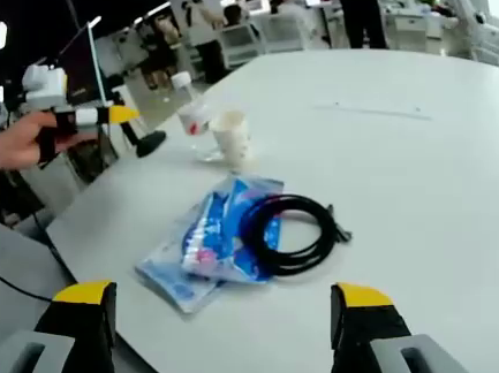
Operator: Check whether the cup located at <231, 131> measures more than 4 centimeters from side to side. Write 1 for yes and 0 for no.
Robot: 1
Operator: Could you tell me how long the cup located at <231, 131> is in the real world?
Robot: 9.8 centimeters.
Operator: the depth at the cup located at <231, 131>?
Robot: 39.1 centimeters.
